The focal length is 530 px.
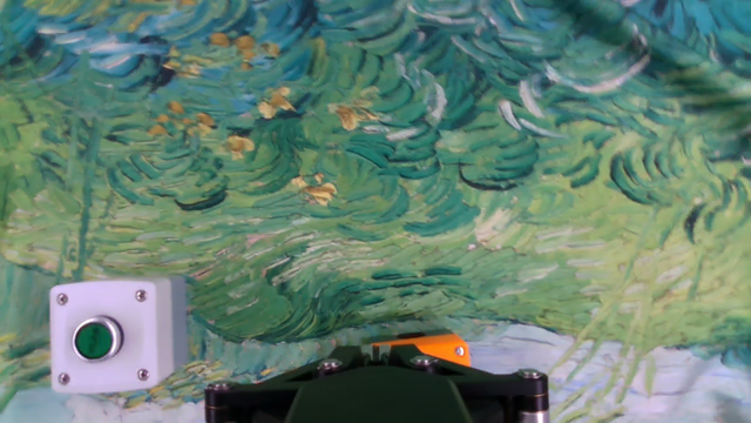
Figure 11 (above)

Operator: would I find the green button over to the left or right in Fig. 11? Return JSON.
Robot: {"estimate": "left"}
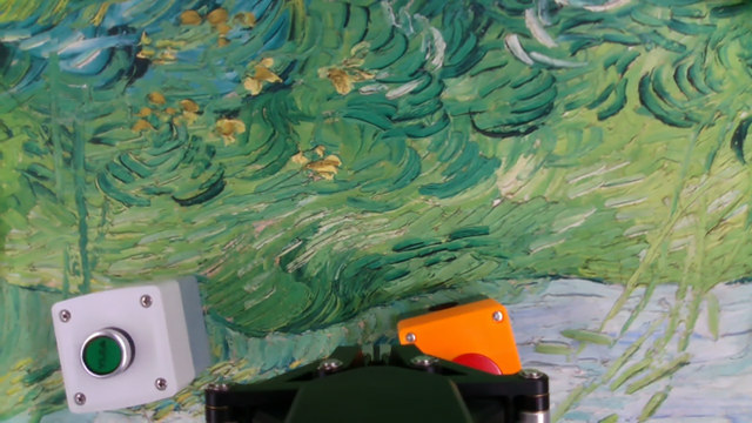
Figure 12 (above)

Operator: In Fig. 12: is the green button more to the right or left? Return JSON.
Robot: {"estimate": "left"}
